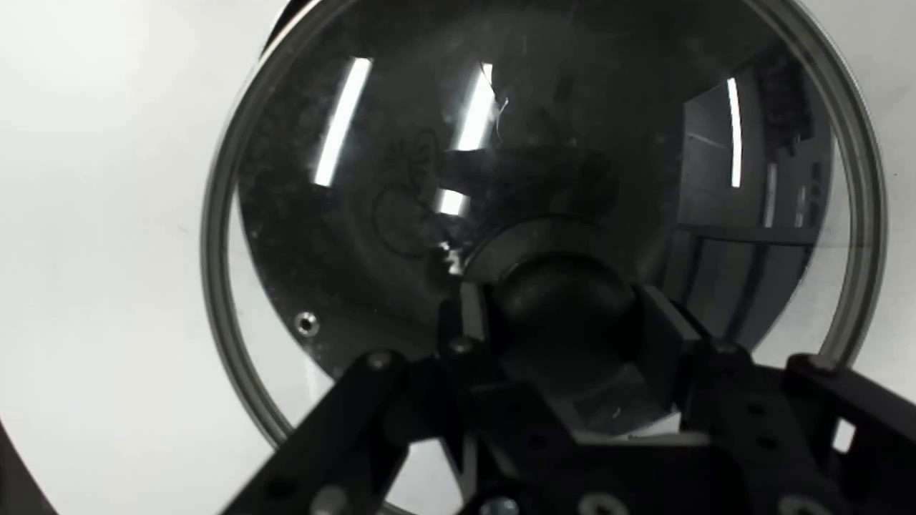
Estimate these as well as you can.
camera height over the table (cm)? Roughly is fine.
The camera is at 33 cm.
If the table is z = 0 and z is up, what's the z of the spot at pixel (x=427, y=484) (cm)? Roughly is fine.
It's 0 cm up.
